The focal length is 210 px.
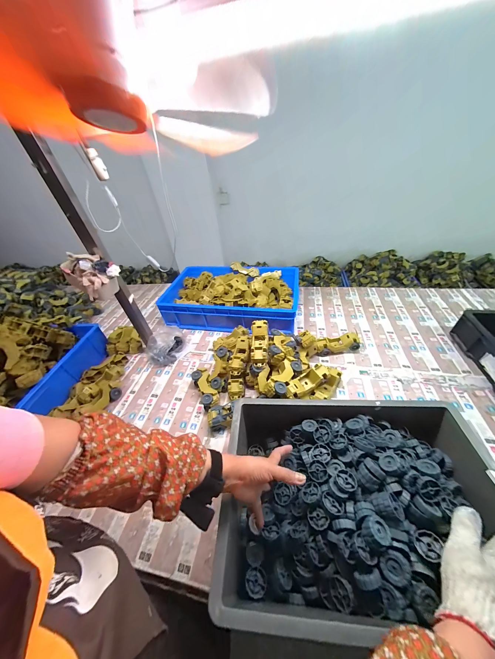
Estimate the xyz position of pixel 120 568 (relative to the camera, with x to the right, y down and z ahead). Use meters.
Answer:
(-0.154, 0.290, 0.258)

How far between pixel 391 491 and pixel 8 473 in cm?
57.7

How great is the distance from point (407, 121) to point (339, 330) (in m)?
1.29

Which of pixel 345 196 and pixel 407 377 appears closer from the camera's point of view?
pixel 407 377

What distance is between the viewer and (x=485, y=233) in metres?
1.76

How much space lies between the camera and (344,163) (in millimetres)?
1457

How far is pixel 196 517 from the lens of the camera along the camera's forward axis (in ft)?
1.12

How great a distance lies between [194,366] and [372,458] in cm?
66.1

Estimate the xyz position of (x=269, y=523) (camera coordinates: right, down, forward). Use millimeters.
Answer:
(45, 407, 446)

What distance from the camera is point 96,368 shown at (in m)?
0.87

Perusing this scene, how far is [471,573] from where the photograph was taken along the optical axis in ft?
0.86

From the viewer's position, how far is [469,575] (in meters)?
0.26

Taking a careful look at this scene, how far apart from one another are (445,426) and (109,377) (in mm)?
1133

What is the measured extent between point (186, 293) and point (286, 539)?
995mm

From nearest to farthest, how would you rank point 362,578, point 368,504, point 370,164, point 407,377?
point 362,578, point 368,504, point 407,377, point 370,164

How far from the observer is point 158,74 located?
1.750 ft

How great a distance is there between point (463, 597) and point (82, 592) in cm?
42.7

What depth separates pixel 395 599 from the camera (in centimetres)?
32.2

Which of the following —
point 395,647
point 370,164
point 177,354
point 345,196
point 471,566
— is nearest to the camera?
point 395,647

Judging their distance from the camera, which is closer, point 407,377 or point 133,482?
point 133,482

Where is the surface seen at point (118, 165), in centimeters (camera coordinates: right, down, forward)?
(-34.6, -44.0, 57.2)

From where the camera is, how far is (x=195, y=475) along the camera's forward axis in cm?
32.7
